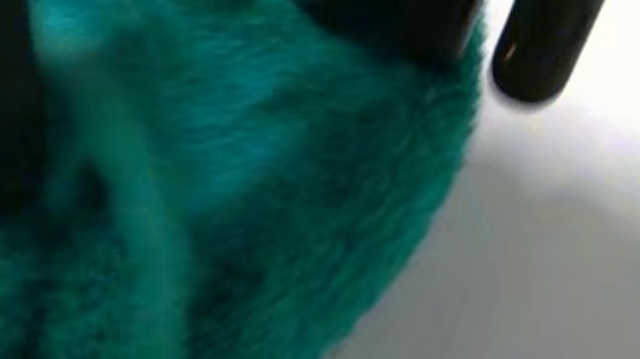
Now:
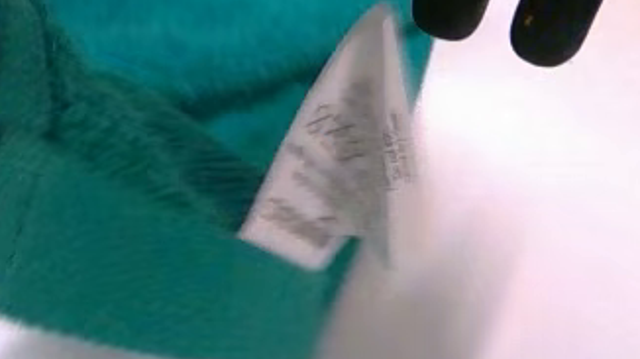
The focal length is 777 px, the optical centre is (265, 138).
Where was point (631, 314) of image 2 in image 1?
out of view
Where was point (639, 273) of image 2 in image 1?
out of view
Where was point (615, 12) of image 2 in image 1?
out of view
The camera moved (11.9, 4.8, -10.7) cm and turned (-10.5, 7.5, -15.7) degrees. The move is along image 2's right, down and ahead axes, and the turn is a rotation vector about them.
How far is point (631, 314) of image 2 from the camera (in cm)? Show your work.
Same point in image 1: out of view, so can't triangulate
Estimated depth ≈ 33.7 cm
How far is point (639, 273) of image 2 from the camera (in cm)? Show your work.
Same point in image 1: out of view, so can't triangulate
Estimated depth ≈ 35.5 cm
